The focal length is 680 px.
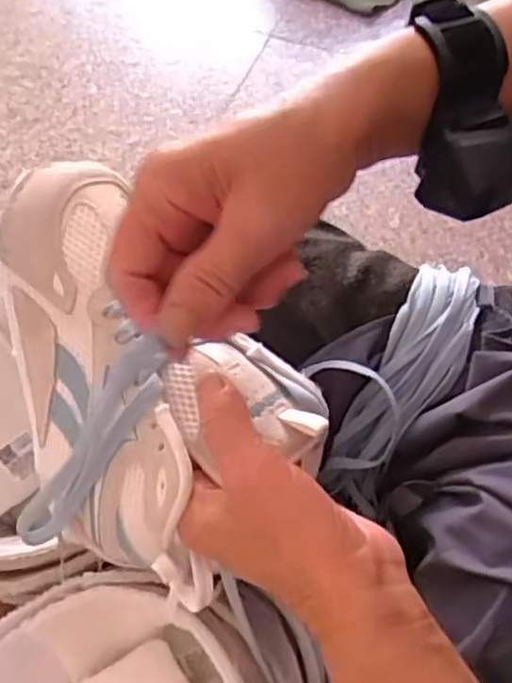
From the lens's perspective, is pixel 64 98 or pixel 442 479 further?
pixel 64 98

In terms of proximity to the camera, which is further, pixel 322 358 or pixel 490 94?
pixel 322 358

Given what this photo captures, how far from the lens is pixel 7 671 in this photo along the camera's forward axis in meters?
0.36

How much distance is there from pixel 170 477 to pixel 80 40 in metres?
1.20

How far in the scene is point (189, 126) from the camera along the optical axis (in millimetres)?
1172

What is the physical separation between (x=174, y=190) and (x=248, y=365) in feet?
0.37

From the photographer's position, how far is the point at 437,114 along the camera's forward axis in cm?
29.0

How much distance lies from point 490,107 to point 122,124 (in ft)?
3.08

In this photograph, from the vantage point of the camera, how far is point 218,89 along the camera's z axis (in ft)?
3.97

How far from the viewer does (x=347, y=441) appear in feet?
1.44

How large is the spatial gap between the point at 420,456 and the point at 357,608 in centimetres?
17.8

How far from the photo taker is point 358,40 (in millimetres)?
1305

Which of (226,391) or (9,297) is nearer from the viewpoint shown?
(226,391)

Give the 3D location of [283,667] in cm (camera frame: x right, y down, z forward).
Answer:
(1.4, 16.1, 34.4)

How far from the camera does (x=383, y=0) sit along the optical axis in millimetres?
1350

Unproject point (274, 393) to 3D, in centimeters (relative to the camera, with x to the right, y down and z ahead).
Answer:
(1.0, 2.5, 33.1)

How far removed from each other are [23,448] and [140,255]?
188mm

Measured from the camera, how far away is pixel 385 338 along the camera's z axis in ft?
1.41

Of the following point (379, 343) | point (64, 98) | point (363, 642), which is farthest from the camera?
point (64, 98)

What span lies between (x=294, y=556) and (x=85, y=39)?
4.130 ft

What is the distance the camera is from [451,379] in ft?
1.39

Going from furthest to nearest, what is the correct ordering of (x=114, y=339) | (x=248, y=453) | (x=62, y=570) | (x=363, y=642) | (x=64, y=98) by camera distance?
(x=64, y=98), (x=62, y=570), (x=114, y=339), (x=248, y=453), (x=363, y=642)

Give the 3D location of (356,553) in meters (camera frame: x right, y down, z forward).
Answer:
(0.039, 0.081, 0.266)
